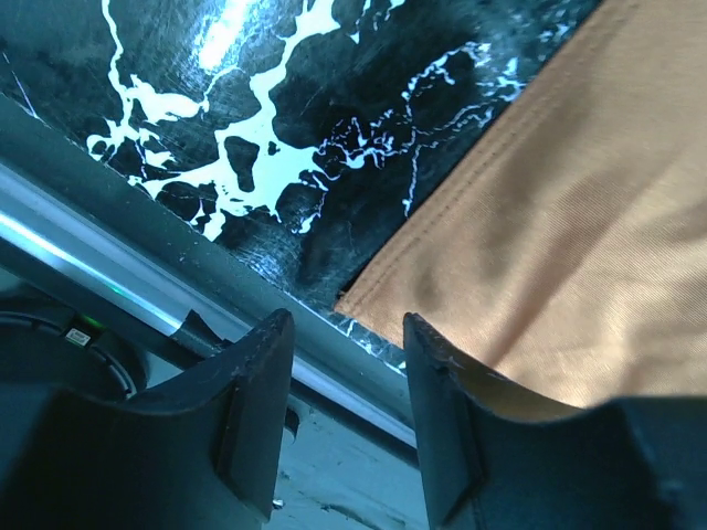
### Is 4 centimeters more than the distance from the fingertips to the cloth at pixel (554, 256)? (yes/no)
No

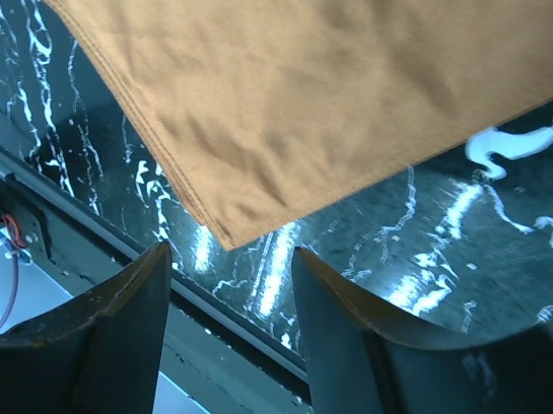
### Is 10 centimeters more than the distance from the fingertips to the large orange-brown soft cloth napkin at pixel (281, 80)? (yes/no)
Yes

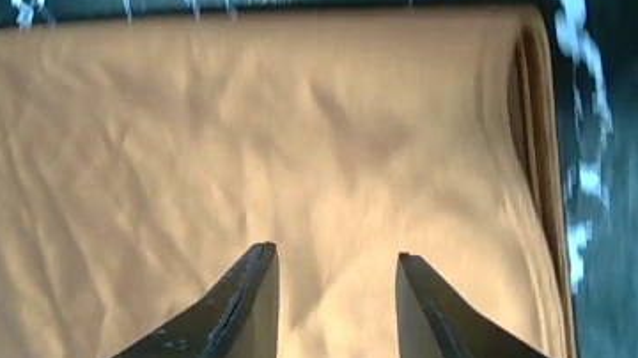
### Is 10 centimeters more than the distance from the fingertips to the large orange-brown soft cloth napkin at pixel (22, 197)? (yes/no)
No

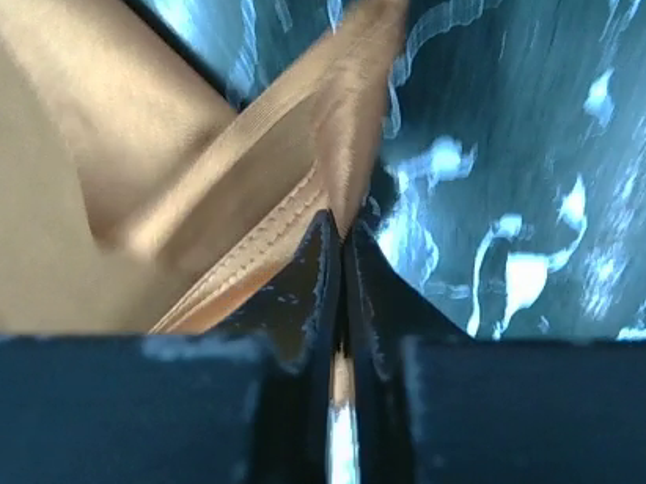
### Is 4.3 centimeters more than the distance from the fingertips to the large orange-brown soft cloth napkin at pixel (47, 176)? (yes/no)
No

